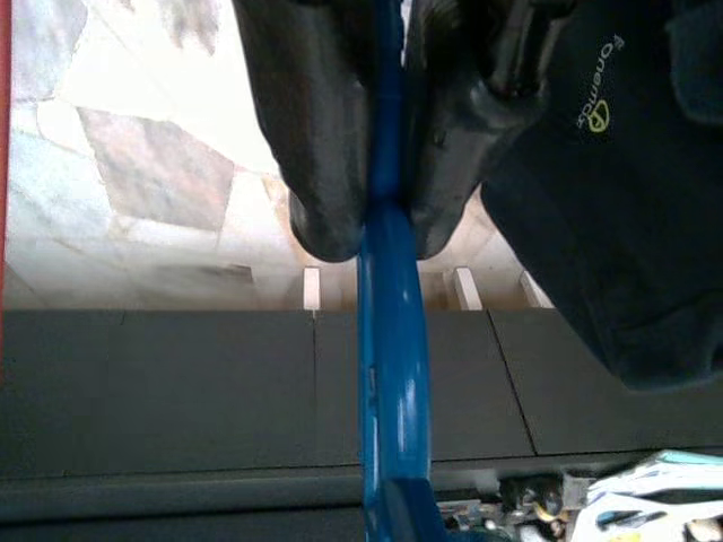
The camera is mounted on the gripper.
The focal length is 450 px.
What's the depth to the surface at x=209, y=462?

Approx. 24.8 in

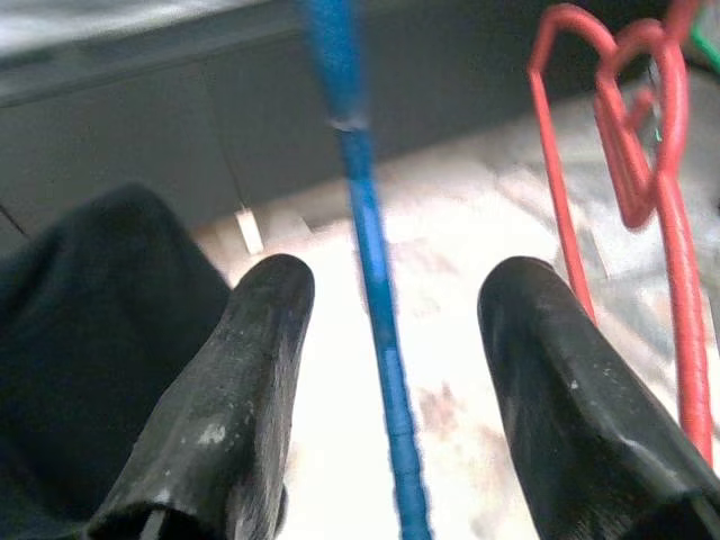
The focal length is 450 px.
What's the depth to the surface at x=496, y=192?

Approx. 46.0 in

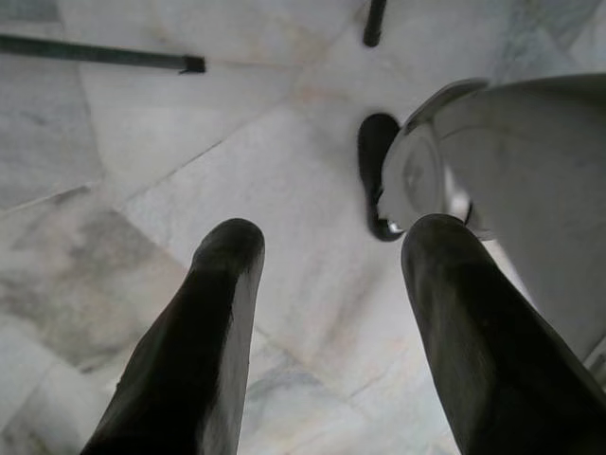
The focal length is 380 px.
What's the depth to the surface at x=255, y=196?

Approx. 22.2 in

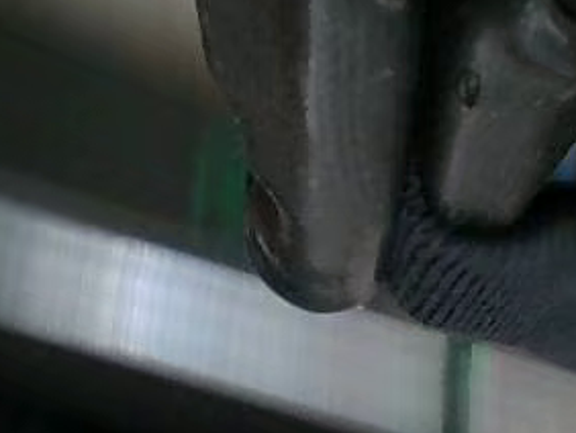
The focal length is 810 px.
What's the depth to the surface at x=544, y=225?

Approx. 3.1 in

